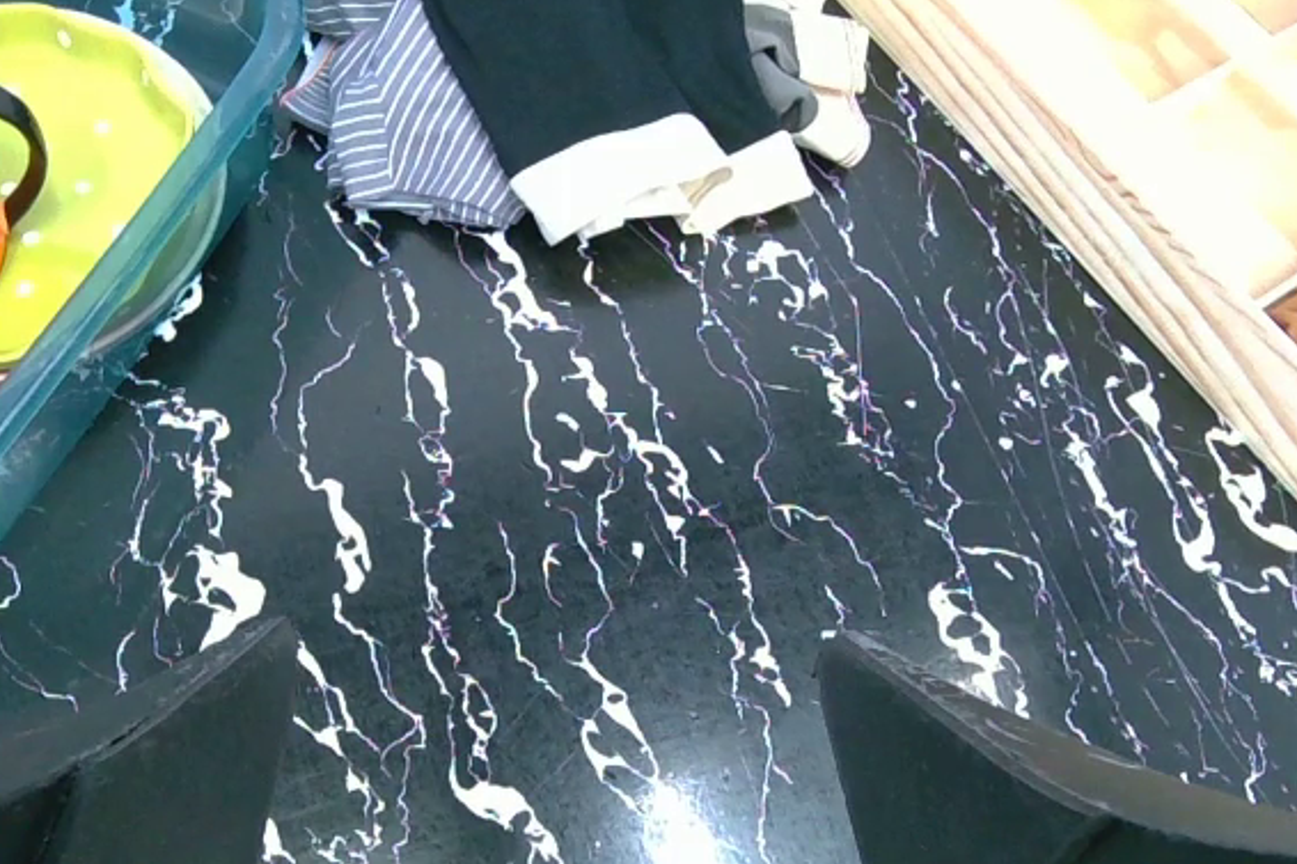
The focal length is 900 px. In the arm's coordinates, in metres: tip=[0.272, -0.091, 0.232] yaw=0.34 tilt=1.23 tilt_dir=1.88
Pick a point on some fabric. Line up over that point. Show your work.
Fabric: pixel (411, 150)
Where the gripper would land: (520, 771)
Error right in the picture ≈ -0.060 m
Error up in the picture ≈ 0.274 m
Picture right, in the arm's axes = (cos(yaw), sin(yaw)) = (cos(0.34), sin(0.34)) = (0.943, 0.333)
Picture up, in the arm's axes = (-sin(yaw), cos(yaw)) = (-0.333, 0.943)
Move = error right × picture right + error up × picture up = -0.060 × (0.943, 0.333) + 0.274 × (-0.333, 0.943) = (-0.148, 0.238) m
New position = tip + move = (0.272, -0.091) + (-0.148, 0.238) = (0.124, 0.147) m
Length of the move = √((-0.148)² + 0.238²) = 0.280 m
Lined up before the move (within 0.02 m)? 0.280 ≥ 0.02, so no
